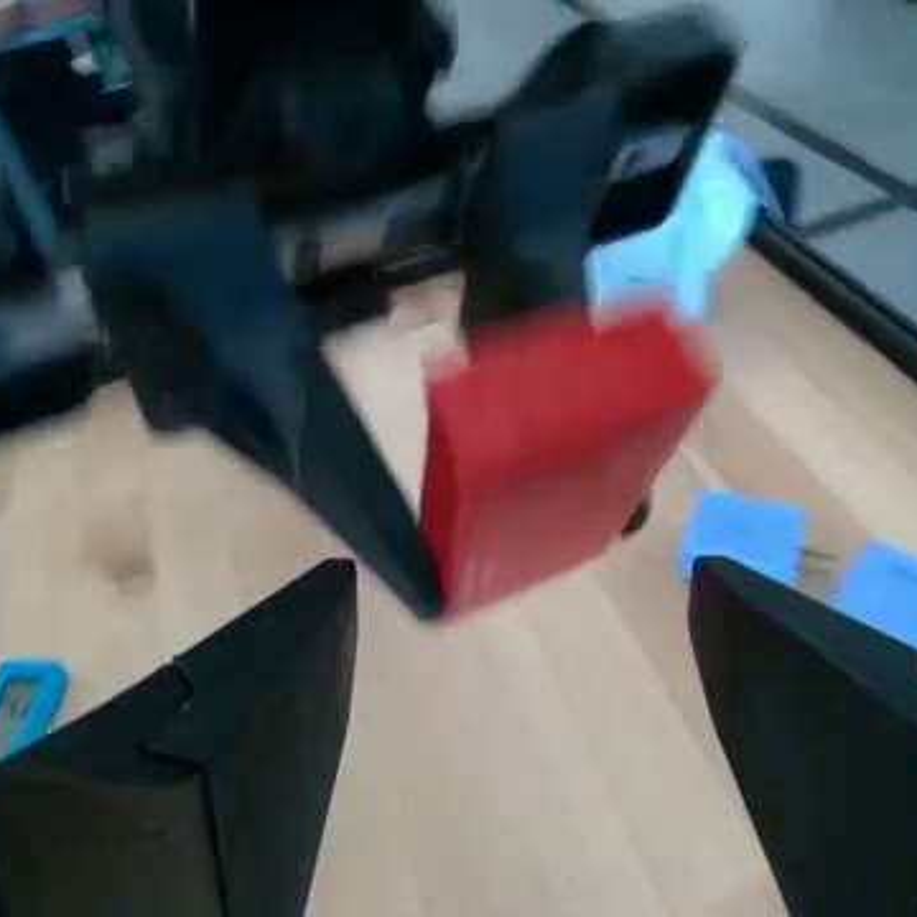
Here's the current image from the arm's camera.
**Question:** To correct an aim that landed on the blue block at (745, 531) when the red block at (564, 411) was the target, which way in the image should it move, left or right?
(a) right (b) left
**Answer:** b

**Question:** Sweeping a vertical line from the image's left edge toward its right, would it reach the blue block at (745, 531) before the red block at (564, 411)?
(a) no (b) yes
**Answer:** a

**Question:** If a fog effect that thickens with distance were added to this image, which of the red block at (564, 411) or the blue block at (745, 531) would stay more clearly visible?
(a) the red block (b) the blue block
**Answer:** a

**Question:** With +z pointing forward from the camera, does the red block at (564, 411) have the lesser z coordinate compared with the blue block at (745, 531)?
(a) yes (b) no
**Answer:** a

